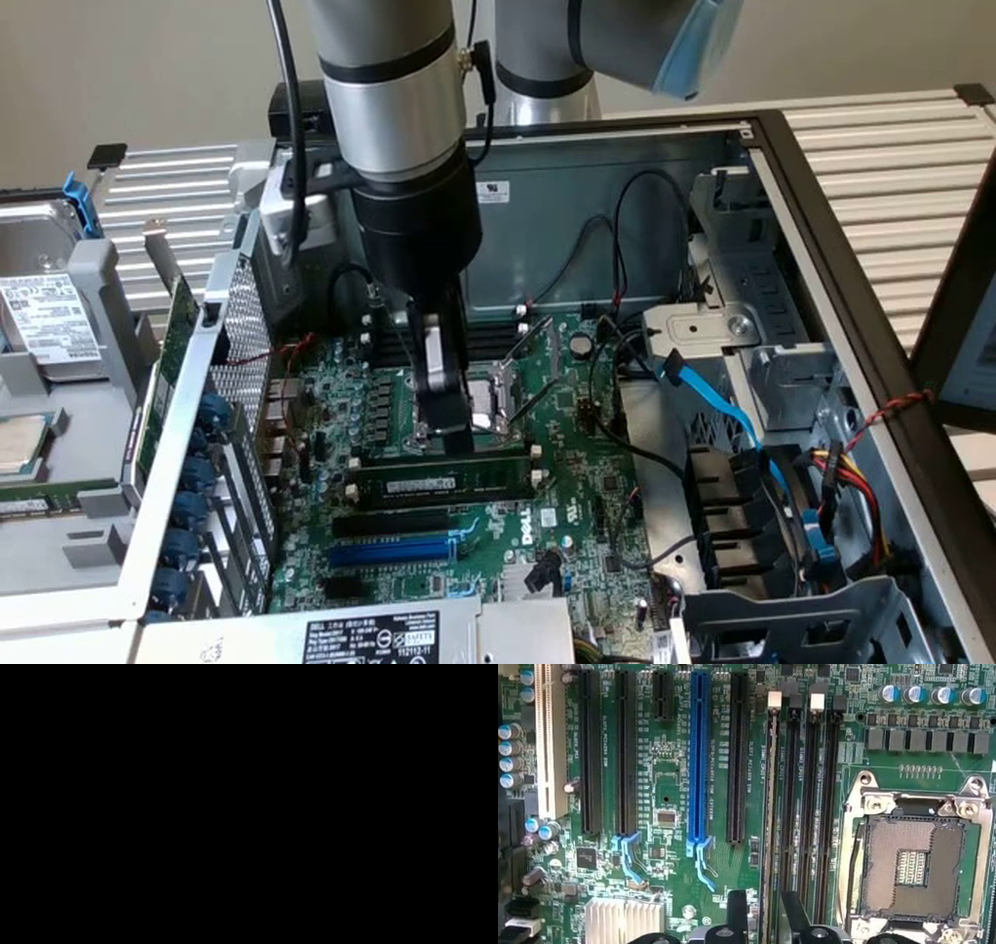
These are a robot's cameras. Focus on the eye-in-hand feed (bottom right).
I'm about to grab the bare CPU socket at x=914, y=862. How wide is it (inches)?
Somewhere near 1.9 inches.
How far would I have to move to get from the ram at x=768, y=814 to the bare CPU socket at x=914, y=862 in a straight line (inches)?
I get 3.3 inches.
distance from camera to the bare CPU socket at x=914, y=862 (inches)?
I'd estimate 8.1 inches.
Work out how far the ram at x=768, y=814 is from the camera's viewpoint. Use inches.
Around 8.2 inches.
